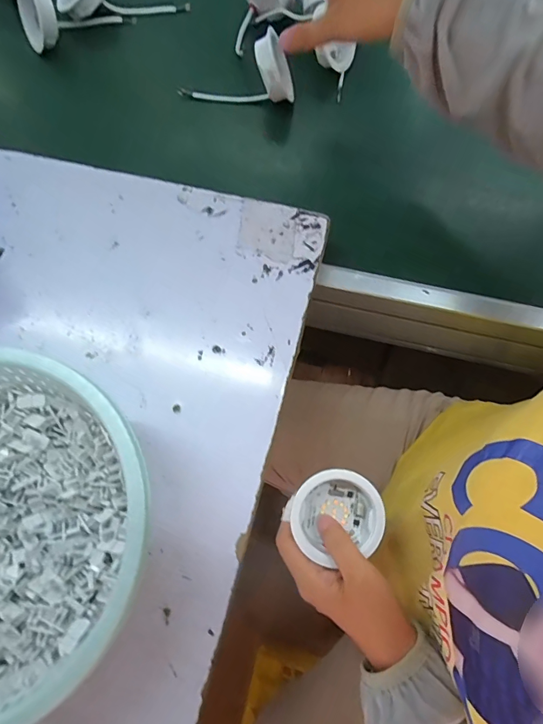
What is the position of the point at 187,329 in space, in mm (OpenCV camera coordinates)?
(-80, -30, 396)

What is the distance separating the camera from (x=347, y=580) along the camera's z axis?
28.1cm

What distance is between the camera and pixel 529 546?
0.638 ft

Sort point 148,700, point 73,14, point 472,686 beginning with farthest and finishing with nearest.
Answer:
point 73,14, point 148,700, point 472,686

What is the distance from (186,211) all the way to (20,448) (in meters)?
0.28

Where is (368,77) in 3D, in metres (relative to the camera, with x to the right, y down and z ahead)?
(0.125, -0.359, 0.536)

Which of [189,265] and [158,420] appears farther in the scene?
[189,265]

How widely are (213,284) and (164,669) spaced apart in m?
0.34

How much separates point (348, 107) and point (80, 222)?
358 mm

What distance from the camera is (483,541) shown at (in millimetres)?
217

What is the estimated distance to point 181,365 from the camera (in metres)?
0.39

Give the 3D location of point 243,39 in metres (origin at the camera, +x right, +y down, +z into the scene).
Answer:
(-0.037, -0.441, 0.593)

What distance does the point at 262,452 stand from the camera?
355 millimetres

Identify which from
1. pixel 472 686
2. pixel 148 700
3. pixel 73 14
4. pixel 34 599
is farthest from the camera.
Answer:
pixel 73 14

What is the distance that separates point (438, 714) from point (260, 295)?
35.3cm

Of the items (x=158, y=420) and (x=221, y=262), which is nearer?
(x=158, y=420)

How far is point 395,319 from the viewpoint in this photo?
0.48 metres

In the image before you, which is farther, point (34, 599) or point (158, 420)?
point (158, 420)

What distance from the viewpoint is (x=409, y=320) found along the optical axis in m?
0.47

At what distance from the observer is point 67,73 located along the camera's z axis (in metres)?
0.62

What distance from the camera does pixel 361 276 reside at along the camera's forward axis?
443 millimetres

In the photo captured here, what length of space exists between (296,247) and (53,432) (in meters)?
0.28

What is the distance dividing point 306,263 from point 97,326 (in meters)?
0.21
